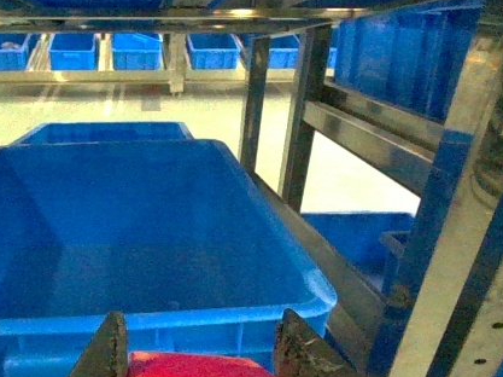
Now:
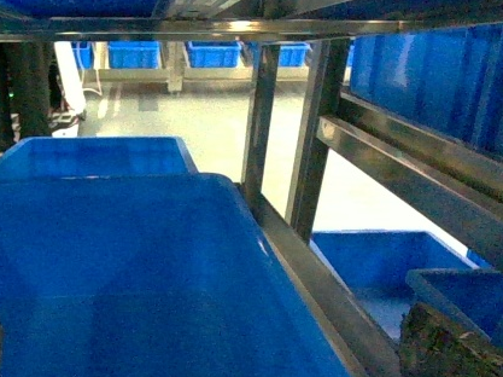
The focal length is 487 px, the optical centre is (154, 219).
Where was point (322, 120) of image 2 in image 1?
[308, 104]
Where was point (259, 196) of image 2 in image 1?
[253, 173]
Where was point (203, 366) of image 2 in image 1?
[202, 293]
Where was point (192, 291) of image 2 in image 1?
[193, 242]
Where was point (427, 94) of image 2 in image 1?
[395, 79]
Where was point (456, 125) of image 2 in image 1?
[417, 102]
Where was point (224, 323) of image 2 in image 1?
[220, 262]
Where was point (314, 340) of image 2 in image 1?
[281, 233]
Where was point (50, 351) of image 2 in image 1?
[75, 283]
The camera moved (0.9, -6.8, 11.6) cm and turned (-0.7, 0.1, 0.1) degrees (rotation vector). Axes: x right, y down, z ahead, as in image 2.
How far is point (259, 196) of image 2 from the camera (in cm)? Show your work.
Same point in image 1: (253, 173)
Lens distortion: small
Corrected for the turn = (253, 173) rotated by (0.7, -0.1, -0.1) degrees = (252, 167)
Parallax in y = 167 − 196 = -29 px
Pixels from centre = 167 − 219 = -52 px
Depth = (focal length × move down − pixels from centre × move ahead) ÷ parallax = (487 × (-6.8) − (-52) × 11.6) ÷ (-29) = (-3311.6 − (-603.2)) ÷ (-29) = -2708.4 ÷ (-29) = 93.4 cm
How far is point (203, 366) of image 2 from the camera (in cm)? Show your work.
Same point in image 1: (202, 293)
Lens distortion: small
Corrected for the turn = (202, 293) rotated by (0.7, -0.1, -0.1) degrees = (201, 287)
Parallax in y = 287 − 366 = -79 px
Pixels from centre = 287 − 219 = 68 px
Depth = (focal length × move down − pixels from centre × move ahead) ÷ parallax = (487 × (-6.8) − 68 × 11.6) ÷ (-79) = (-3311.6 − 788.8) ÷ (-79) = -4100.4 ÷ (-79) = 51.9 cm
